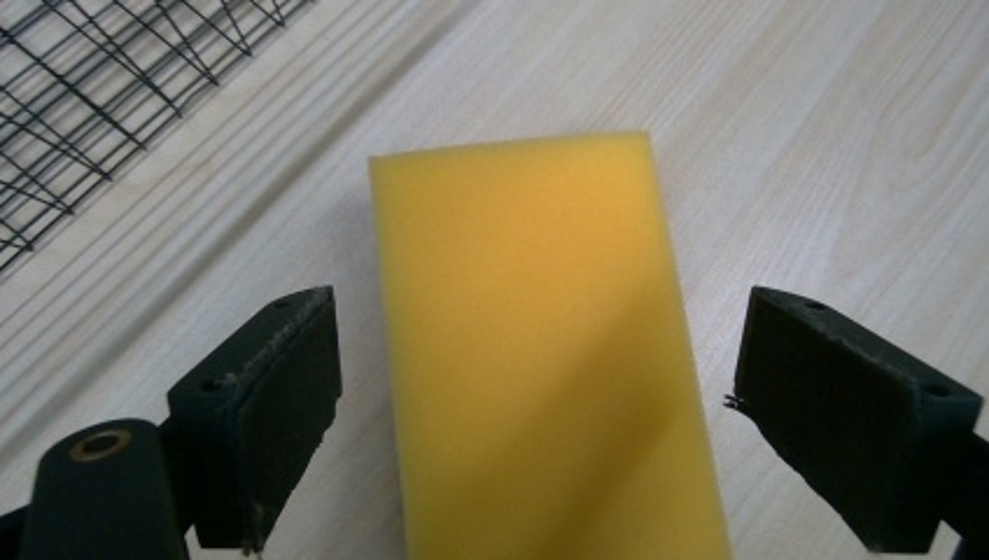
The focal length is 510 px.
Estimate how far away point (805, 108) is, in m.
0.171
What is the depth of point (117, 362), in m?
0.135
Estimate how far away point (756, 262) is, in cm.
16.0
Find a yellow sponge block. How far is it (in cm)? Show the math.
Pixel: (553, 453)
Opposite edges: (393, 372), (687, 342)
Span in the image = sqrt((687 - 393)**2 + (372 - 342)**2) = 296 px
Actual span ~ 6.7 cm
Distance = focal length * actual span / span in the image = 510 * 6.7 / 296 = 11.5 cm
